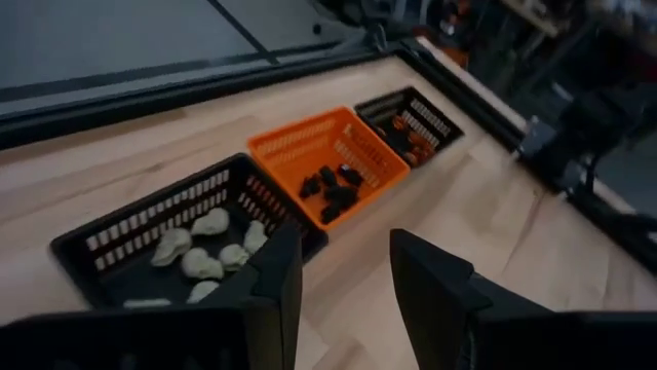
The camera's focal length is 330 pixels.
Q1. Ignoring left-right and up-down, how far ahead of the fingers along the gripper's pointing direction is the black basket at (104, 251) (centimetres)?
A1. 10.3 cm

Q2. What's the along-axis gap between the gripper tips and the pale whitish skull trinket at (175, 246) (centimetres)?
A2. 13.2 cm

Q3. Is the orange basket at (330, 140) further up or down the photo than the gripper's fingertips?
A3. up

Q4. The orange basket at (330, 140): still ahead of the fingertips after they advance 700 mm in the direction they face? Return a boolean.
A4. false

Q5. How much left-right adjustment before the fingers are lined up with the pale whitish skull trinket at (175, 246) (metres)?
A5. 0.133 m to the left

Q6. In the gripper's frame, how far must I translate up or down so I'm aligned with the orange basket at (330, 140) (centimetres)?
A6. 3.2 cm down

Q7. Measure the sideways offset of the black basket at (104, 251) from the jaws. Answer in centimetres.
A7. 16.9 cm to the left

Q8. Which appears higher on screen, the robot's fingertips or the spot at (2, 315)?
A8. the robot's fingertips

